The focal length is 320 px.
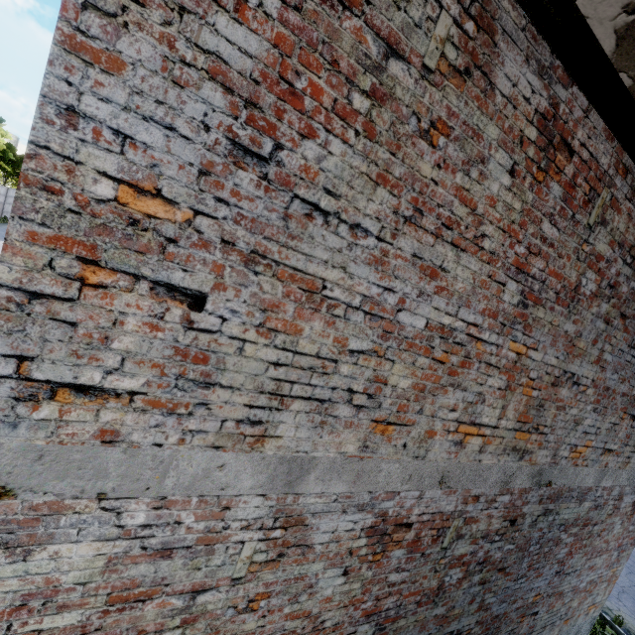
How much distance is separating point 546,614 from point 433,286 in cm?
677

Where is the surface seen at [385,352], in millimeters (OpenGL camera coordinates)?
(485, -252, -2268)

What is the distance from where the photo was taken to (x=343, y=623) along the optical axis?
291cm

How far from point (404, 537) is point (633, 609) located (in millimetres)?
12431

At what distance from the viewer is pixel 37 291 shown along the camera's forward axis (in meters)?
1.34

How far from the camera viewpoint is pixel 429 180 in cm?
204

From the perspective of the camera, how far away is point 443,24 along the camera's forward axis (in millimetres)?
1808

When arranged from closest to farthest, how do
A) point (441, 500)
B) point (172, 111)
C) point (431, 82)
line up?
1. point (172, 111)
2. point (431, 82)
3. point (441, 500)

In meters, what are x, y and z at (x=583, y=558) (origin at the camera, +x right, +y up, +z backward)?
(4.56, -4.11, -5.43)

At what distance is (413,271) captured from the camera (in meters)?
2.18

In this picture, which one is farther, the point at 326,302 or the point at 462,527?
the point at 462,527

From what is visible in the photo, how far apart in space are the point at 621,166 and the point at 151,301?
4069 mm

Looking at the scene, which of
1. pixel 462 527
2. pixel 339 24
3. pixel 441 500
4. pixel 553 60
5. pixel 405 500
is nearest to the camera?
pixel 339 24

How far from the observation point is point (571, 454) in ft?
13.4

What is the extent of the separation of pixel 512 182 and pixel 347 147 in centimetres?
143

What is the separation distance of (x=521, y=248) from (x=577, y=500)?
4.35 meters

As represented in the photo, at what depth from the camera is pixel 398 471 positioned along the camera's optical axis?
268 centimetres

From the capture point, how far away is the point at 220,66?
141 cm

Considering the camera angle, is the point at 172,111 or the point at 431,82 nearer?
the point at 172,111

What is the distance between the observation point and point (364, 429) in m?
2.38

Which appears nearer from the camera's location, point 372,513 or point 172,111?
point 172,111

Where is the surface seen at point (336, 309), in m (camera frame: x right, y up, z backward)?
(0.12, 0.05, -2.00)

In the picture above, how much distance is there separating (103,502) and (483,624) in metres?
5.34
